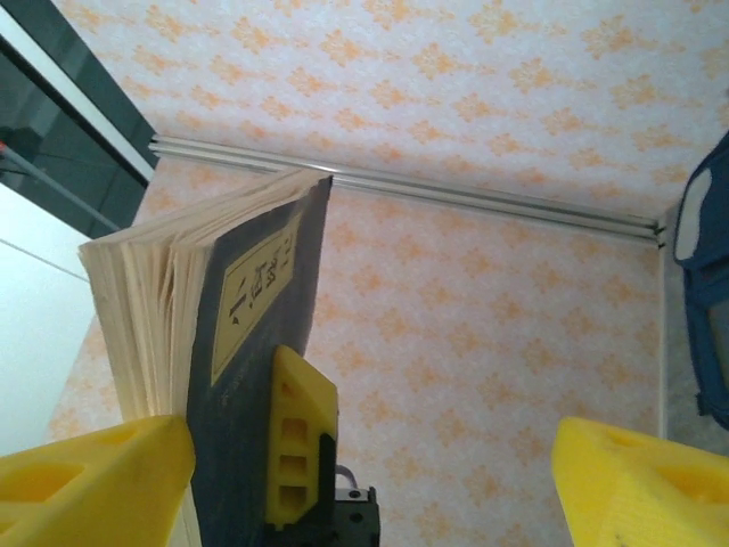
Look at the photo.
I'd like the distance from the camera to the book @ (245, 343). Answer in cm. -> 13.0
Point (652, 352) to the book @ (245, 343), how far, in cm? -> 79.2
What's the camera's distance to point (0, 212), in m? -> 1.848
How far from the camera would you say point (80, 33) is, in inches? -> 25.7
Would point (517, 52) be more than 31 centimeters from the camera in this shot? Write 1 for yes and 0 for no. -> 1
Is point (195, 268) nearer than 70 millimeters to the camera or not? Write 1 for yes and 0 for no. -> 0
